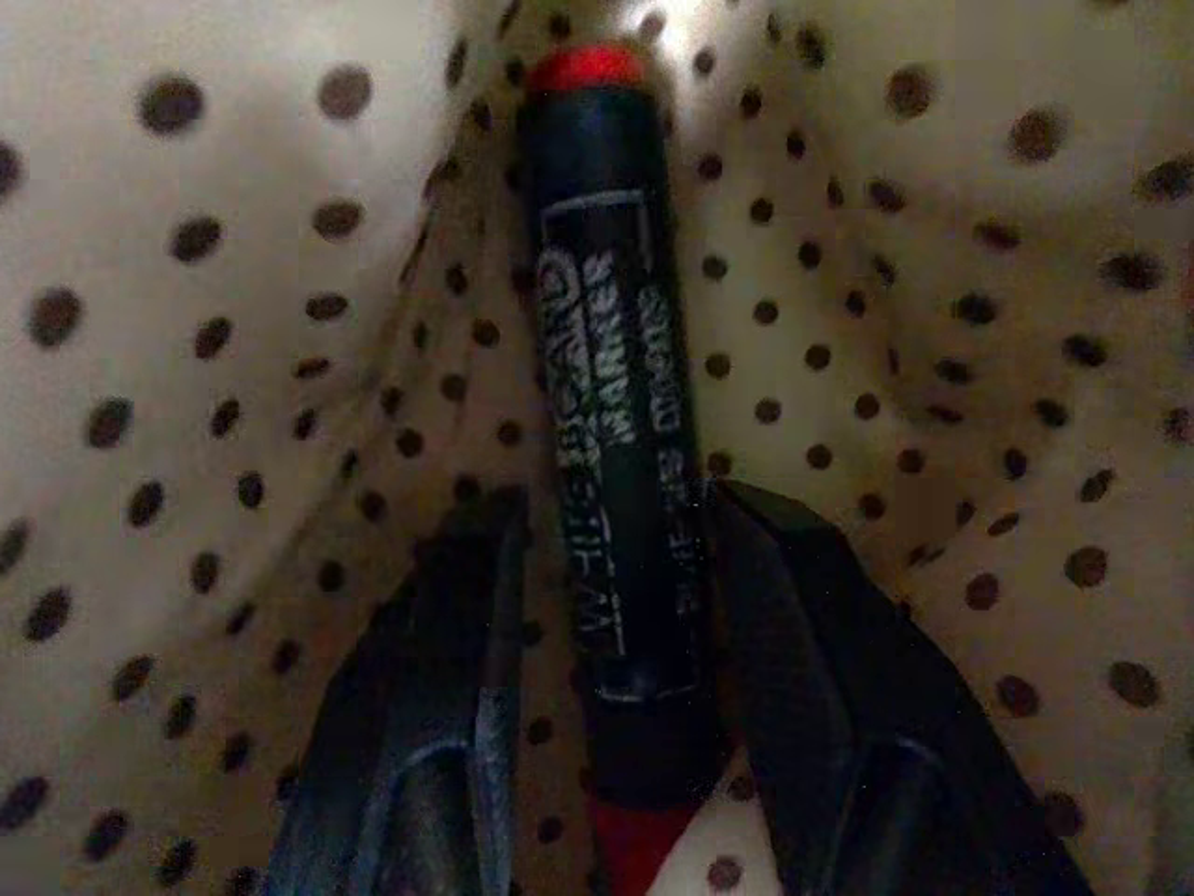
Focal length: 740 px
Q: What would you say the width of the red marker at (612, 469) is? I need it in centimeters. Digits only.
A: 1.8
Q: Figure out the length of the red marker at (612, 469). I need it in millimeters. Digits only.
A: 100
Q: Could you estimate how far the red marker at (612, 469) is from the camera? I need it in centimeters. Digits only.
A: 9.8
